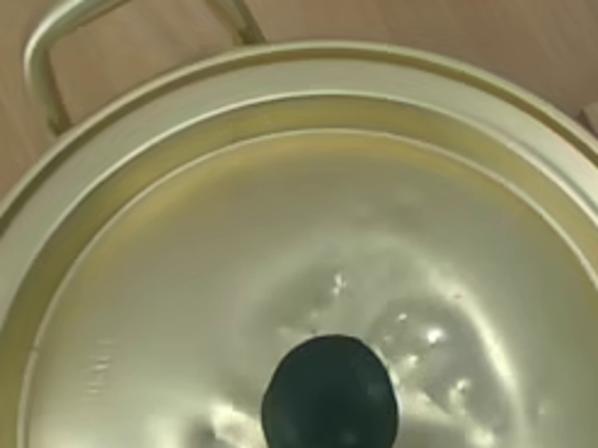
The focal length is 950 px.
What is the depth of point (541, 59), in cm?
30.6
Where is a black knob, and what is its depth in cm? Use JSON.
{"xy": [330, 405], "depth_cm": 17.3}
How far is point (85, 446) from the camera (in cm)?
19.7
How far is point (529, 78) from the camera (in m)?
0.304
